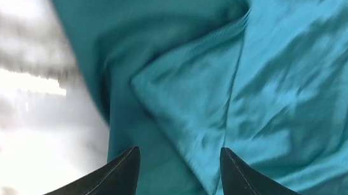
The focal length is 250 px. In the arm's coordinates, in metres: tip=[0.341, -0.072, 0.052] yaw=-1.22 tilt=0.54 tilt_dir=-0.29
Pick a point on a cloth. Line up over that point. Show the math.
Cloth: at (290, 80)
Where the gripper would land: (164, 126)
Gap right in the image ≈ 0.104 m
Gap up in the image ≈ 0.024 m
Image right, in the arm's axes = (cos(yaw), sin(yaw)) = (cos(-1.22), sin(-1.22)) = (0.344, -0.939)
Image up, in the arm's axes = (-sin(yaw), cos(yaw)) = (0.939, 0.344)
Move = gap right × image right + gap up × image up = 0.104 × (0.344, -0.939) + 0.024 × (0.939, 0.344) = (0.058, -0.089) m
Target = tip + move = (0.341, -0.072) + (0.058, -0.089) = (0.399, -0.161) m
Length of the move = √(0.058² + (-0.089)²) = 0.106 m
Already lined up (within 0.02 m)? 0.106 ≥ 0.02, so no
